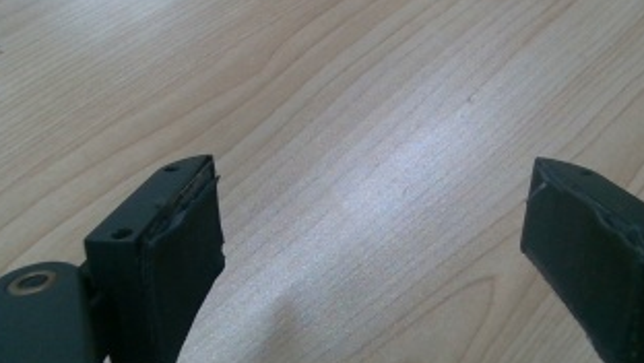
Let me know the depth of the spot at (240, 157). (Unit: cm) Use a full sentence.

From the viewpoint of this photo, the spot at (240, 157) is 17.1 cm away.

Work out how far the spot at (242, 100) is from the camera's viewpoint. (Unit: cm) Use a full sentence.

Along the camera's viewing axis, the spot at (242, 100) is 18.3 cm out.

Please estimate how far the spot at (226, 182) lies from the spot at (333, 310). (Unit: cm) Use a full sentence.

distance from the spot at (226, 182) to the spot at (333, 310) is roughly 6.1 cm

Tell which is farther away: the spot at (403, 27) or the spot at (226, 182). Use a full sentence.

Ranking the spot at (403, 27) and the spot at (226, 182) by depth, the farther comes out as the spot at (403, 27).

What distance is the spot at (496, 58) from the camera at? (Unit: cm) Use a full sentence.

The spot at (496, 58) has a depth from the camera of 18.8 cm.

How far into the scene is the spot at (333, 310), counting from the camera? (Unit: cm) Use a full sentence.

The scene depth at the spot at (333, 310) is 14.3 cm.

